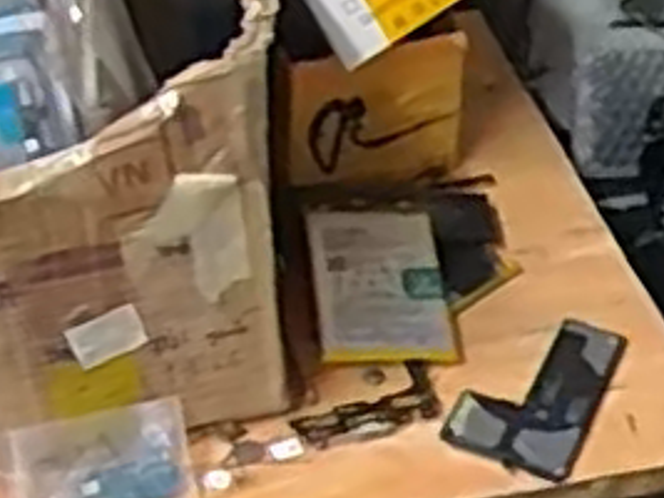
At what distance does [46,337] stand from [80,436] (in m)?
0.05

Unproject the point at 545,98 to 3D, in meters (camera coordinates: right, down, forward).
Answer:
(0.143, -0.101, 0.957)

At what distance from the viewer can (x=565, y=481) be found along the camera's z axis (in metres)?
0.64

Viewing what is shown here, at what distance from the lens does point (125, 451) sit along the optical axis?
0.61 m

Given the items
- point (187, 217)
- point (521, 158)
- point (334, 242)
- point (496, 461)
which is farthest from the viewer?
point (521, 158)

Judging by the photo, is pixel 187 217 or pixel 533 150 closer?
pixel 187 217

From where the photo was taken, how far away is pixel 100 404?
0.61m

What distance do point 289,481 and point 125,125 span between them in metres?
0.18

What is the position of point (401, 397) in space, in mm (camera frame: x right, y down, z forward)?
(32, 68, 667)

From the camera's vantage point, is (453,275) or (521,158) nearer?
(453,275)

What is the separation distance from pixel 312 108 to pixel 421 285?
0.358ft

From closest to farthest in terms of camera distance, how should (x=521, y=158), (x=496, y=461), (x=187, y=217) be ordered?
(x=187, y=217) → (x=496, y=461) → (x=521, y=158)

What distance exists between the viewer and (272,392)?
2.098 feet

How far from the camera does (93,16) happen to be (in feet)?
2.13

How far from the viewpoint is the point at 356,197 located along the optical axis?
743mm

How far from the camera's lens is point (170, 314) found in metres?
0.59

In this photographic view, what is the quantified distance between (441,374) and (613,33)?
1.045 feet

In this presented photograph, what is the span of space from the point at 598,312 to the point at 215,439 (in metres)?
0.20

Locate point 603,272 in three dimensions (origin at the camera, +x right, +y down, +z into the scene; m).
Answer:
(0.139, 0.012, 0.737)

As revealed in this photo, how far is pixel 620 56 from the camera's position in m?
0.88

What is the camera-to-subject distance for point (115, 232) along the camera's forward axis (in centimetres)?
55.6

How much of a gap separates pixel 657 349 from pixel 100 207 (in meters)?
0.29
